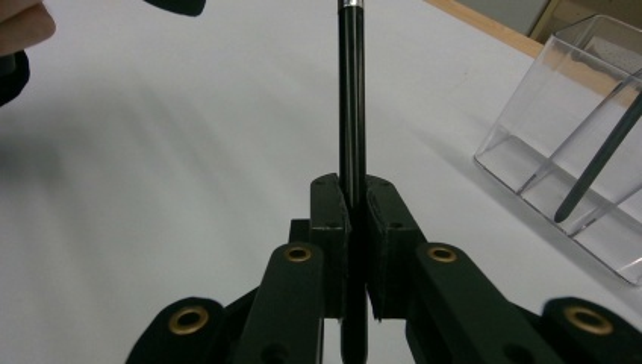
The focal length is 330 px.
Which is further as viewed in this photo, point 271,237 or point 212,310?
point 271,237

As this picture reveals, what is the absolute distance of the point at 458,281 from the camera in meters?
0.061

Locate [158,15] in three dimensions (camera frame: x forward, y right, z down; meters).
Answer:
(0.355, -0.176, -0.180)

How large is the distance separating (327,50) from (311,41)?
0.077ft

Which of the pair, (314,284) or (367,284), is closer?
(314,284)

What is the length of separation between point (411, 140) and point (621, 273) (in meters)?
0.157

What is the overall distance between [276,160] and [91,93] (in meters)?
0.166

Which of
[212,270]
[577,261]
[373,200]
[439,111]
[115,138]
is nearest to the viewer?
[373,200]

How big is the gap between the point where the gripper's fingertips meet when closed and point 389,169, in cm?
13.9

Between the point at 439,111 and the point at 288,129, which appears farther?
the point at 439,111

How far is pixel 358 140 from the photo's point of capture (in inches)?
3.20

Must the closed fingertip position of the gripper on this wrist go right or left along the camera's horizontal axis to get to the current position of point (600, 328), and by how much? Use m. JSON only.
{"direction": "right", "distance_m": 0.037}

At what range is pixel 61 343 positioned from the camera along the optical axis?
0.504ft

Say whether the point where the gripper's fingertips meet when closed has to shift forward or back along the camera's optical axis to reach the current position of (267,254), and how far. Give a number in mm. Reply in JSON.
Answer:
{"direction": "forward", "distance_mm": 80}

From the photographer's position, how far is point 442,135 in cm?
27.3

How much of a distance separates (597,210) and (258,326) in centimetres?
22.8

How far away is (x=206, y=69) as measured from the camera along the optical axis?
302 millimetres

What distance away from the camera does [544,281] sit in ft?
0.645

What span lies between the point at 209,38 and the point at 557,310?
0.361 meters

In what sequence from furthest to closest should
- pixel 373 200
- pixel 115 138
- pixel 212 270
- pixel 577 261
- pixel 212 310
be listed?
pixel 115 138
pixel 577 261
pixel 212 270
pixel 373 200
pixel 212 310

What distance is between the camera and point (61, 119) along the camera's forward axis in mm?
244

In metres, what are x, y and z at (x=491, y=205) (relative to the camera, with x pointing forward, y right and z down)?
(0.231, 0.120, 0.017)

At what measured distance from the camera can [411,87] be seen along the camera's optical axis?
1.026ft

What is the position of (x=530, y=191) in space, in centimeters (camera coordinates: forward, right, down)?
(22.6, 14.6, 0.7)

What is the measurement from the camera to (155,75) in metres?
0.289

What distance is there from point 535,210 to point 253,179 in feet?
0.651

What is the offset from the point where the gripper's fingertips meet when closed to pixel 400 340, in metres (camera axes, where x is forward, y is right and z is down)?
(0.056, 0.032, 0.075)
